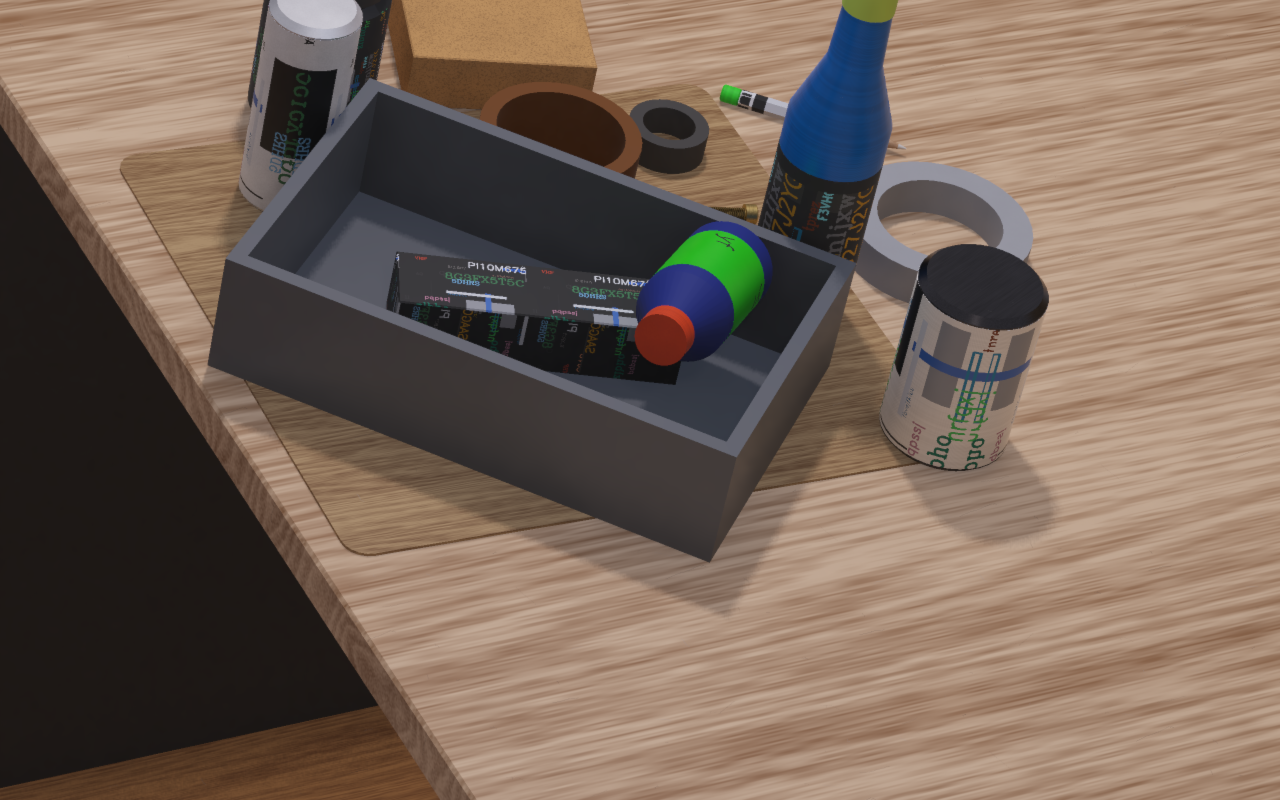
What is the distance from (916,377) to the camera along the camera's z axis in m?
2.90

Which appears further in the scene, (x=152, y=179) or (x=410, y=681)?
(x=152, y=179)

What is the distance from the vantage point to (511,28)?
3.12 metres

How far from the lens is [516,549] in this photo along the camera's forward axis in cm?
281.0

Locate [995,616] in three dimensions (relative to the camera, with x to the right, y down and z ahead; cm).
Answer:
(19.3, 11.7, 284.1)

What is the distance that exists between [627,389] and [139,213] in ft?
0.98

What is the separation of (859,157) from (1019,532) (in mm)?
227

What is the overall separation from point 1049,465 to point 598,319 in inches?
10.64

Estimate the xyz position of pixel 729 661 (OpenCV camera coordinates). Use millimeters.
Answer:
(47, 138, 2772)

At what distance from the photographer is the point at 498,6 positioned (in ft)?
10.28

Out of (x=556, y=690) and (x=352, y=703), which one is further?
(x=352, y=703)

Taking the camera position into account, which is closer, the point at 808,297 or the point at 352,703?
the point at 808,297

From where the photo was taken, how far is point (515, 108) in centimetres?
305.2

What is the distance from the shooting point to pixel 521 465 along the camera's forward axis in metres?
2.84

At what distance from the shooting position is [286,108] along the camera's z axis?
2.94 meters

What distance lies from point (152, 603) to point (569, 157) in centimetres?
90.6

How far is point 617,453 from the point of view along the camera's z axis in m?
2.81
